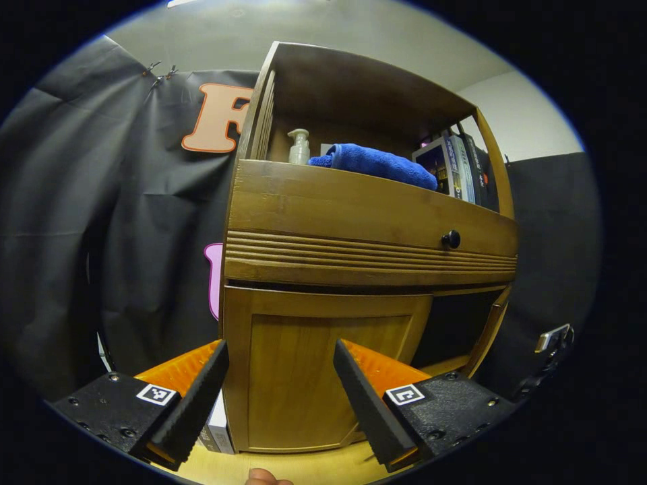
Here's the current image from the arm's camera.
the surface at column 363, row 100 depth estimate	47.3 cm
nearer item, the surface at column 356, row 166 vs the surface at column 334, row 232	The surface at column 334, row 232
direct distance the surface at column 363, row 100–the surface at column 151, row 358	101.8 cm
